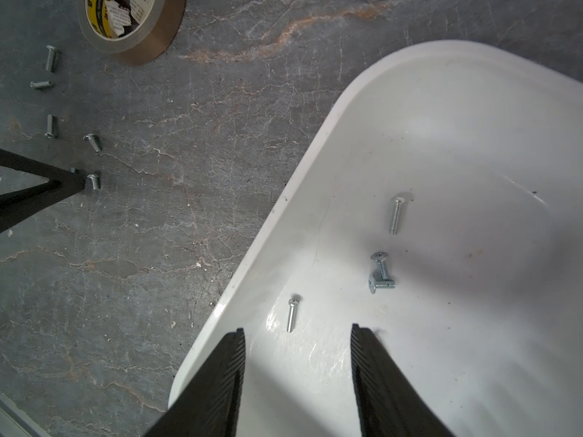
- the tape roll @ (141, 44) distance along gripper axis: 0.180 metres
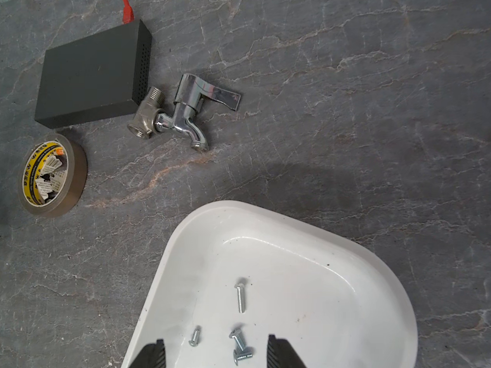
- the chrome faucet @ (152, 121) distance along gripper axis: 0.230 metres
